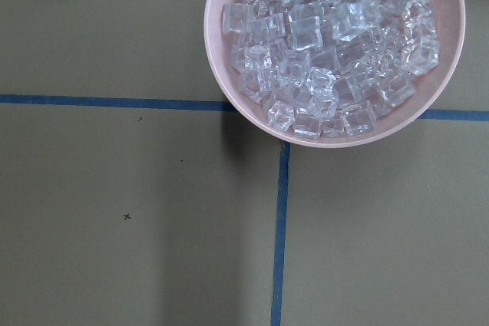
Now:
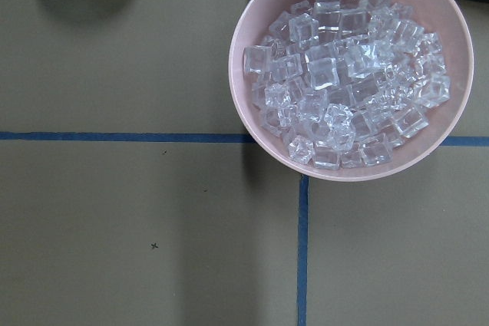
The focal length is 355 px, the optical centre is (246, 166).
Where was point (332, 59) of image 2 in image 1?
[316, 18]
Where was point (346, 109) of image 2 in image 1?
[329, 73]
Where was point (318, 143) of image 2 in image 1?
[299, 109]
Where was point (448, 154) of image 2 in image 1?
[436, 128]
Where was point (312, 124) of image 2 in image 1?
[294, 90]
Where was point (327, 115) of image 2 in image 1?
[309, 79]
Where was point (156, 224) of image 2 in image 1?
[130, 194]
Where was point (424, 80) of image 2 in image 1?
[412, 45]
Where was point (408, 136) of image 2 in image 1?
[393, 104]
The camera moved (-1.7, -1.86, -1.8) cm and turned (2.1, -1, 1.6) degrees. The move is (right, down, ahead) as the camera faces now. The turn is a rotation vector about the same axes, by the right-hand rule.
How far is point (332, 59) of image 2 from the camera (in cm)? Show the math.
Match in image 1: (316, 18)
Lens distortion: small
Corrected for the turn = (316, 18) rotated by (-2.1, 1, -1.6) degrees = (317, 31)
Shift in y = 31 - 59 = -28 px
Pixels from centre = 31 - 166 = -135 px
Depth = (focal length * move down - pixels from centre * move ahead) / shift = (355 * (-1.86) - (-135) * (-1.8)) / (-28) = (-660.3 - 243) / (-28) = -903.3 / (-28) = 32.3 cm
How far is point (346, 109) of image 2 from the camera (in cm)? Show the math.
Match in image 1: (329, 73)
Lens distortion: small
Corrected for the turn = (329, 73) rotated by (-2.1, 1, -1.6) degrees = (332, 84)
Shift in y = 84 - 109 = -25 px
Pixels from centre = 84 - 166 = -82 px
Depth = (focal length * move down - pixels from centre * move ahead) / shift = (355 * (-1.86) - (-82) * (-1.8)) / (-25) = (-660.3 - 147.6) / (-25) = -807.9 / (-25) = 32.3 cm
